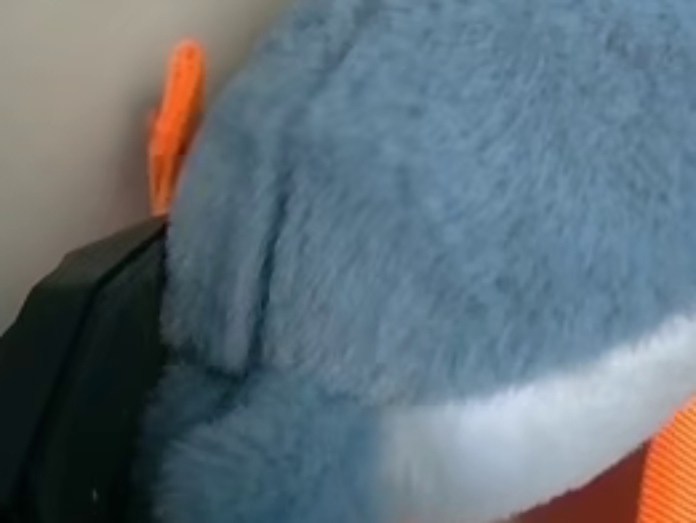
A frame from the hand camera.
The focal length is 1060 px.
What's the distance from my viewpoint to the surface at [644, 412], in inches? about 3.8in
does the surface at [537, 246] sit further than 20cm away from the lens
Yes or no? no
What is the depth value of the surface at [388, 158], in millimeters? about 95mm
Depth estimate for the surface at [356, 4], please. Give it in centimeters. about 10.3cm
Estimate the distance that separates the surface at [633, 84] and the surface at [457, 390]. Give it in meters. about 0.032m
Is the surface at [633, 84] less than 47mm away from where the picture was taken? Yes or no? no
